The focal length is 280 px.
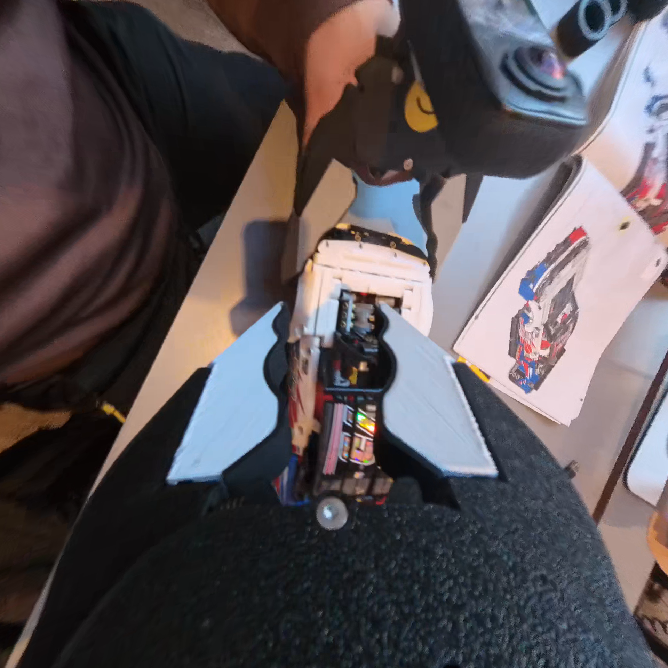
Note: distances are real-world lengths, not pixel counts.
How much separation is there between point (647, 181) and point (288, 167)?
15.59 inches

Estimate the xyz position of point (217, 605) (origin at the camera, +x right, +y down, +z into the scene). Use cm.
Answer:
(-1.7, 4.0, 4.1)

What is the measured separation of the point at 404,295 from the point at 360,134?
12.3cm

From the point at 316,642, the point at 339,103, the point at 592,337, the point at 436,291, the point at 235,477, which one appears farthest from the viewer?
the point at 592,337

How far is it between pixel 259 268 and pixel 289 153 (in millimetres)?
104

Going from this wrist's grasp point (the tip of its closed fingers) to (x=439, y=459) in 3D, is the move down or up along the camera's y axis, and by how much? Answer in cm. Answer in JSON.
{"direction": "down", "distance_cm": 4.3}

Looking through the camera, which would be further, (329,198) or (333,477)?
(333,477)

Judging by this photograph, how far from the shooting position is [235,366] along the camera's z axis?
93 millimetres

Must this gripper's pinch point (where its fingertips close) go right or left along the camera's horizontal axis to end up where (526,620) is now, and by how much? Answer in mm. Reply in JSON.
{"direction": "right", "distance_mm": 28}

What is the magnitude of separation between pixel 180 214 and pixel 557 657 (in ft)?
1.29

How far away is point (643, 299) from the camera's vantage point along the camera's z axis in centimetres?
37.0

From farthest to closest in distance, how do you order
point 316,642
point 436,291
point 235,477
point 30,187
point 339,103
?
point 436,291 → point 30,187 → point 339,103 → point 235,477 → point 316,642

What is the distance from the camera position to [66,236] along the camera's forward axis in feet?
0.66

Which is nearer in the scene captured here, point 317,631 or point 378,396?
point 317,631

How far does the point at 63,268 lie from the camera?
20.4cm

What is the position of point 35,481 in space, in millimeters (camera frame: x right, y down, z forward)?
(-482, 238, 452)

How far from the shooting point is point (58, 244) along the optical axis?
7.78 inches

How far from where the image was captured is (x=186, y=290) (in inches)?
13.37

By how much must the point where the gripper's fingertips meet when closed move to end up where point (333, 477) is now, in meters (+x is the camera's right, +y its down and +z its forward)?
(0.000, 0.124, 0.062)

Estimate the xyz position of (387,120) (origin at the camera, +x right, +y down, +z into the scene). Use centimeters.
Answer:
(2.8, -11.2, 14.7)

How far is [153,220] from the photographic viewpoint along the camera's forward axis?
268 mm

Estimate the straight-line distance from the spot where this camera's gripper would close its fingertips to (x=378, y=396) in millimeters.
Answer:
95

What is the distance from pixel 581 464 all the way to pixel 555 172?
1.214 feet

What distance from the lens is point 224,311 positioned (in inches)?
9.71

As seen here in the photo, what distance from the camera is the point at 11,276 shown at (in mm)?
179

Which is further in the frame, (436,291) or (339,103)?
(436,291)
